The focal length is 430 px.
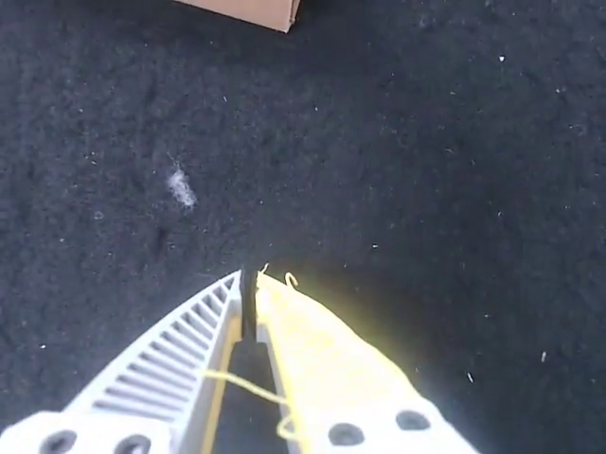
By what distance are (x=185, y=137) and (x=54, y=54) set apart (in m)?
0.06

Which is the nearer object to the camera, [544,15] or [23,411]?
[23,411]

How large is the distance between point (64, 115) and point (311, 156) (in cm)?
9.2

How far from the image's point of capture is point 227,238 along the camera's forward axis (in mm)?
153

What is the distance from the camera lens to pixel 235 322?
11.6cm

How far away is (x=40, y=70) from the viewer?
0.530ft

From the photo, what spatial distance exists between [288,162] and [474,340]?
3.60 inches

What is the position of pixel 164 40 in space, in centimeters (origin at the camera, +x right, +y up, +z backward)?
(-5.0, 7.1, -16.8)

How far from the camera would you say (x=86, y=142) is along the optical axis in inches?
6.18

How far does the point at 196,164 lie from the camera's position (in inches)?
6.22

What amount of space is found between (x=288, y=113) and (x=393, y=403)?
4.57 inches

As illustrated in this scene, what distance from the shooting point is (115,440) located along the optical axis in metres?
0.07

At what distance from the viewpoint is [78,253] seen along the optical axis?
148 millimetres

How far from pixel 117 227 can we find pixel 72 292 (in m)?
0.03

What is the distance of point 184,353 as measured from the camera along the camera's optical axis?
0.09 m

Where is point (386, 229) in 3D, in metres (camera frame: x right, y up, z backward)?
(0.035, -0.003, -0.158)

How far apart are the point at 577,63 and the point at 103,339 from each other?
0.21 meters

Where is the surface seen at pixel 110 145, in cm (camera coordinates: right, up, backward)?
(-6.6, 2.8, -15.7)

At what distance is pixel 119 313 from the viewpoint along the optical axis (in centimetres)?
14.4
